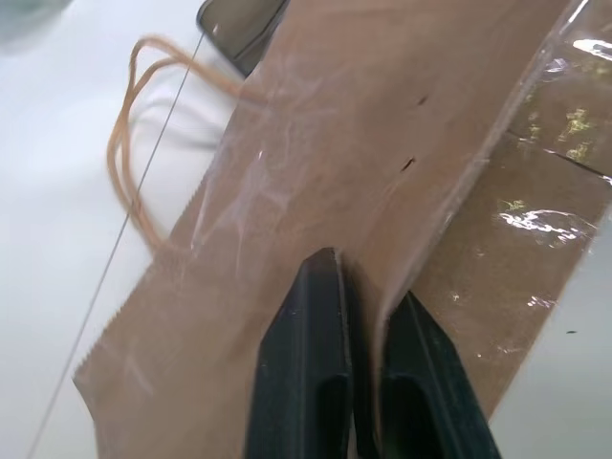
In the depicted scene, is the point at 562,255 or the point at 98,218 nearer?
the point at 562,255

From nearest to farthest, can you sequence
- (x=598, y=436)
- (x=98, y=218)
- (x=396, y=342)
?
(x=396, y=342), (x=598, y=436), (x=98, y=218)

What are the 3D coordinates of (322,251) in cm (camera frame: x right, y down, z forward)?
(0.4, 0.4, 8.7)

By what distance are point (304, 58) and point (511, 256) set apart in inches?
3.68

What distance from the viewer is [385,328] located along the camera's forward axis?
6.6 cm

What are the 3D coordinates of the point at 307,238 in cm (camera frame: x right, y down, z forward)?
(0.1, 0.2, 11.1)

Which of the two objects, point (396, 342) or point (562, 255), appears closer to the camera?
point (396, 342)

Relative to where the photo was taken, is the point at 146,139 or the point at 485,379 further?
the point at 146,139

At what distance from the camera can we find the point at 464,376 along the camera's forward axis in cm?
6.2

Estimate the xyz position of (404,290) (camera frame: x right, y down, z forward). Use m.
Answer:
(0.018, 0.011, 0.070)

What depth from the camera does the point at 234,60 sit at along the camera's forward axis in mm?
187

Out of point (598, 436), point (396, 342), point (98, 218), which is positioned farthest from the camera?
point (98, 218)

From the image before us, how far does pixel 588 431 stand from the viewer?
8.5 centimetres

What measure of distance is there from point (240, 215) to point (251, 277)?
1.05 inches

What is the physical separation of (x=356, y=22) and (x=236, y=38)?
8.9 centimetres

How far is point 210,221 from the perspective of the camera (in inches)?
5.79

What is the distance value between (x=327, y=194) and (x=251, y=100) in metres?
0.060

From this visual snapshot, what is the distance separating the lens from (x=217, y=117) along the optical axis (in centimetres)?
19.1

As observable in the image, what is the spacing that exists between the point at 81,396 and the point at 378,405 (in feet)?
0.458

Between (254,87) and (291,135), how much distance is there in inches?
1.26

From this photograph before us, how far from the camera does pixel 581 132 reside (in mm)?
99

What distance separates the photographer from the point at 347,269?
8.7 cm

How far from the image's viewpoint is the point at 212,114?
19.3 centimetres
